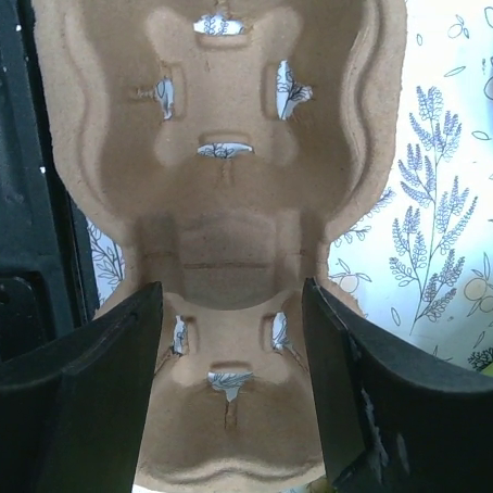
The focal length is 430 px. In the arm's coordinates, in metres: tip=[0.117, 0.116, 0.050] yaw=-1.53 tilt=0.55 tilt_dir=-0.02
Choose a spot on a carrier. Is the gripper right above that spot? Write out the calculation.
Carrier: at (225, 112)
Where the gripper would land: (232, 291)
Gap right in the image ≈ -0.002 m
Gap up in the image ≈ 0.059 m
Image right, in the arm's axes = (cos(yaw), sin(yaw)) = (cos(-1.53), sin(-1.53)) = (0.041, -0.999)
Image up, in the arm's axes = (-sin(yaw), cos(yaw)) = (0.999, 0.041)
Move = gap right × image right + gap up × image up = -0.002 × (0.041, -0.999) + 0.059 × (0.999, 0.041) = (0.059, 0.004) m
Target = tip + move = (0.117, 0.116) + (0.059, 0.004) = (0.176, 0.120) m
Length of the move = √(0.059² + 0.004²) = 0.059 m
Lined up (within 0.02 m)? 0.059 ≥ 0.02, so no
